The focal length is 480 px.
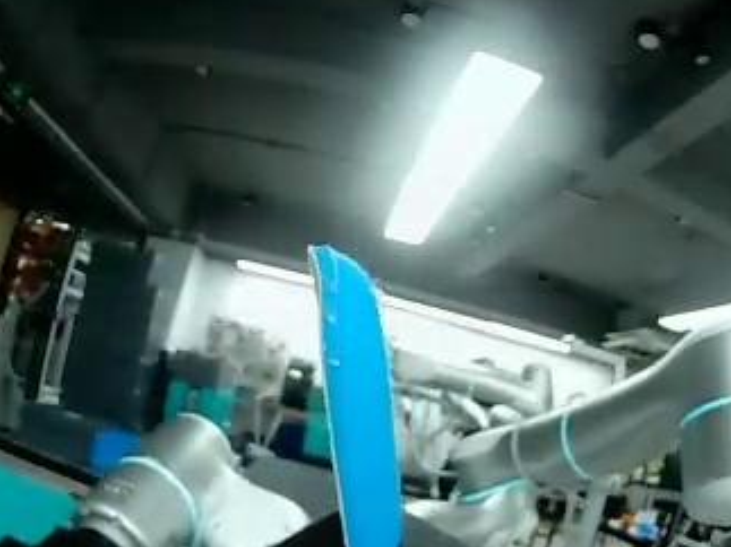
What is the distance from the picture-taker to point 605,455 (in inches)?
15.62

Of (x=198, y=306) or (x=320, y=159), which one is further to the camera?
(x=198, y=306)

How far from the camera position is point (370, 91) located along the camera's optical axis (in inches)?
100.47

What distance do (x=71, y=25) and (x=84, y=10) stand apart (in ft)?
0.467

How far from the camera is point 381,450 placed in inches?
3.44

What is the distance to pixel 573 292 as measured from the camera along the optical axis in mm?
4308

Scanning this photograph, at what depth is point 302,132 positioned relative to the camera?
316.2 cm

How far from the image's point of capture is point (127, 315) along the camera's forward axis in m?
1.738

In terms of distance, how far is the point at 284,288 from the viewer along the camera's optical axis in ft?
14.554

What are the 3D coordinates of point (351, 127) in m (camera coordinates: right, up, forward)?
(-0.087, 0.940, 2.977)

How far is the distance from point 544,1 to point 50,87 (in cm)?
285.7

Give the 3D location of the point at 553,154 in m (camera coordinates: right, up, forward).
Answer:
(1.109, 0.740, 2.664)

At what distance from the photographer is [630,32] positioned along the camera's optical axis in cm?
166.4

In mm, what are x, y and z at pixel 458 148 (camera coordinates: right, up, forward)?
(435, 606, 2206)

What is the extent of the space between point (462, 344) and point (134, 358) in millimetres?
2960

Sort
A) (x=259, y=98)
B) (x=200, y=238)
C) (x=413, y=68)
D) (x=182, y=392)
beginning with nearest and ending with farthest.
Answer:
1. (x=182, y=392)
2. (x=413, y=68)
3. (x=259, y=98)
4. (x=200, y=238)

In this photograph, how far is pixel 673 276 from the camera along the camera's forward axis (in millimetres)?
3359

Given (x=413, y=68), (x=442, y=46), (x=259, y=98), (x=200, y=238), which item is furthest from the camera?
(x=200, y=238)

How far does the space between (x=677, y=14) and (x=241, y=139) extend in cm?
293.2

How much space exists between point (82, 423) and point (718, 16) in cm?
282.1

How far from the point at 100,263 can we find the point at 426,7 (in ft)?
5.908

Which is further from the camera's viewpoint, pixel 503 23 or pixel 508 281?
pixel 508 281

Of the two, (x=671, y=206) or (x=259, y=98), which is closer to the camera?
(x=671, y=206)
